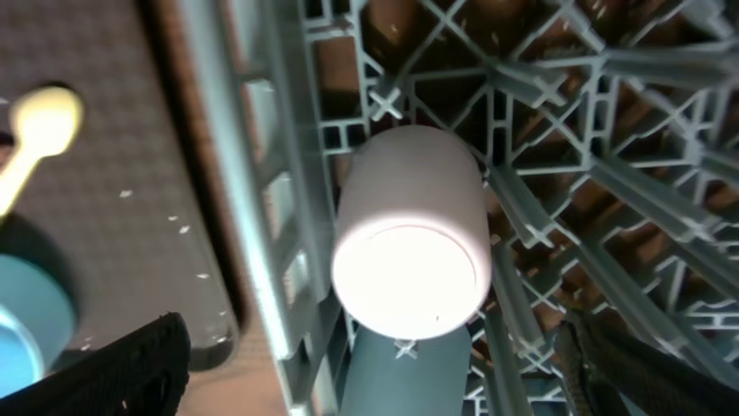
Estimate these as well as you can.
Query: Camera's-eye view: which sideways move, left or right, would carry the gripper clear of the yellow spoon at (47, 110)?
(1) left (2) right
Result: 2
Query: Sliding a ruler held flat across the picture from its bottom edge upward, which of the small light blue cup at (37, 311) or the yellow spoon at (47, 110) does the ruler reach first?
(1) the small light blue cup (2) the yellow spoon
Result: 1
